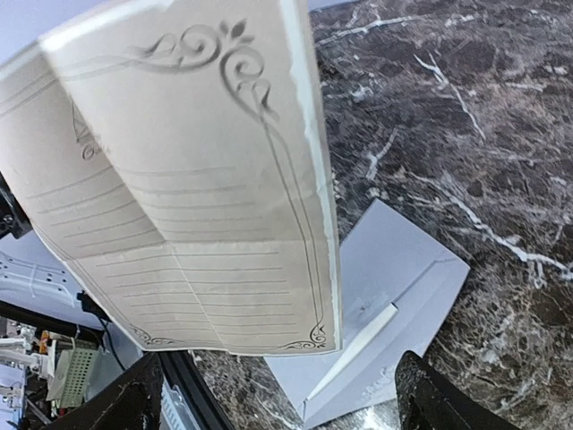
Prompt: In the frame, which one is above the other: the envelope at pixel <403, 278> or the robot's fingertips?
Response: The envelope at pixel <403, 278> appears above the robot's fingertips in the frame.

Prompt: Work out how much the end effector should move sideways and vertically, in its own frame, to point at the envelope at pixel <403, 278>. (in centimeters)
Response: Go 11.2 centimeters right and 7.5 centimeters down.

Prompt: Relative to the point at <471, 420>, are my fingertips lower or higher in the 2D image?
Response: The fingertips are higher in the 2D image.

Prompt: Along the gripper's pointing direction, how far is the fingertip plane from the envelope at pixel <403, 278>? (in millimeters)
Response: Something like 147 millimeters.

